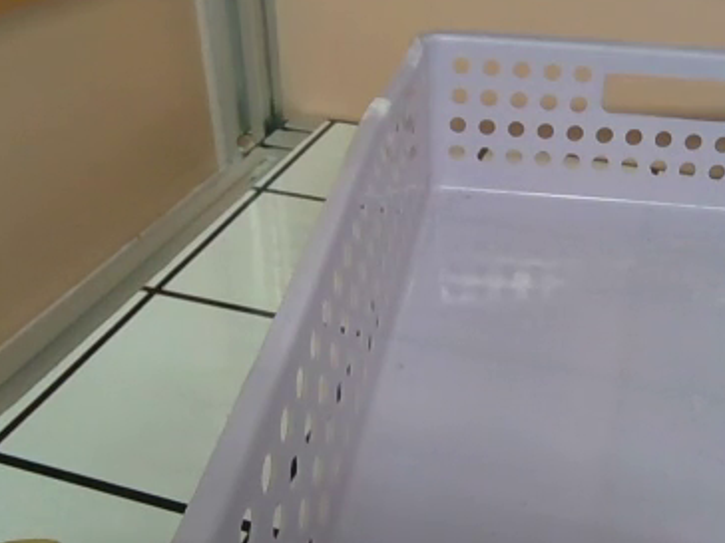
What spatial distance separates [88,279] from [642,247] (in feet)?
0.84

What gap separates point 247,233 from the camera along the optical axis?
1.298 feet

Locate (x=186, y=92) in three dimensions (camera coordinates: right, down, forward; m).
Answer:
(-0.106, -0.109, 0.497)

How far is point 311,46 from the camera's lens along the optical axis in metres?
0.53

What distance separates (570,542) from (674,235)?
196 mm

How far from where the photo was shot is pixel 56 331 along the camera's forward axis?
34.9 cm

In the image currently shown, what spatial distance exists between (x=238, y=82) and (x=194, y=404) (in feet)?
0.95

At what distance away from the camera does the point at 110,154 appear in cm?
43.5

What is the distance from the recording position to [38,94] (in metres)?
0.39

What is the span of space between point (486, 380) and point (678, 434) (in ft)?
0.23

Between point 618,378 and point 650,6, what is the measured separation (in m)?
0.25

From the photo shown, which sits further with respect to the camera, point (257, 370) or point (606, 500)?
point (606, 500)

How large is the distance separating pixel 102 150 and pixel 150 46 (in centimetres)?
7.2

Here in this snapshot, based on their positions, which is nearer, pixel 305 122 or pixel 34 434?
pixel 34 434

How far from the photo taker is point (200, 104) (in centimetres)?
51.2

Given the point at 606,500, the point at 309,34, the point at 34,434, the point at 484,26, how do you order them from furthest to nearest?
the point at 309,34
the point at 484,26
the point at 34,434
the point at 606,500

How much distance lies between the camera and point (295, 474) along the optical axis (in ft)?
0.67

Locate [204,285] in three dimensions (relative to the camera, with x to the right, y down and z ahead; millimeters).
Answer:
(-69, 6, 360)

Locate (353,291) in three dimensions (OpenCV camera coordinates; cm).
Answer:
(-0.2, 0.6, 25.6)

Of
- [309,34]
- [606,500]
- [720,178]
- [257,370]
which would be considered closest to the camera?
[257,370]

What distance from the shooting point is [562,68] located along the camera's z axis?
14.85 inches

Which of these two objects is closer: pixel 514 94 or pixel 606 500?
pixel 606 500

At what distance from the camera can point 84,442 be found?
280 millimetres
